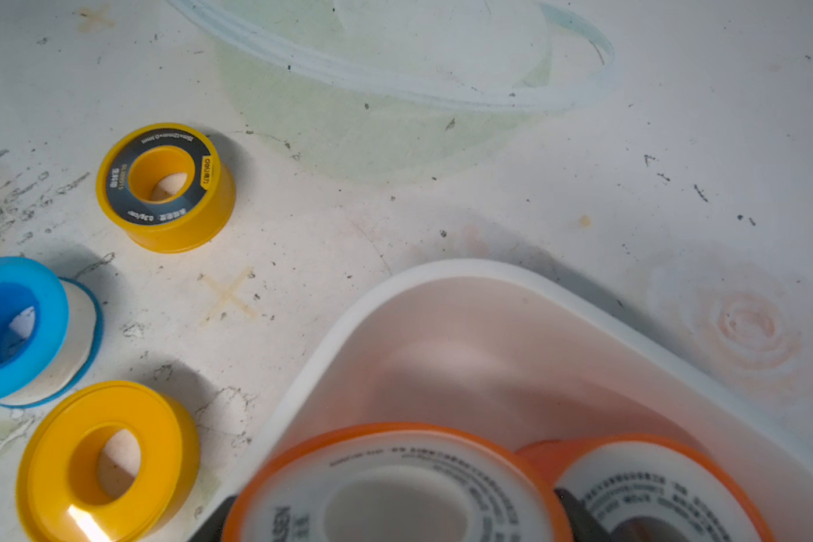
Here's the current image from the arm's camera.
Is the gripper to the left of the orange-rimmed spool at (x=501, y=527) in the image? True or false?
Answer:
true
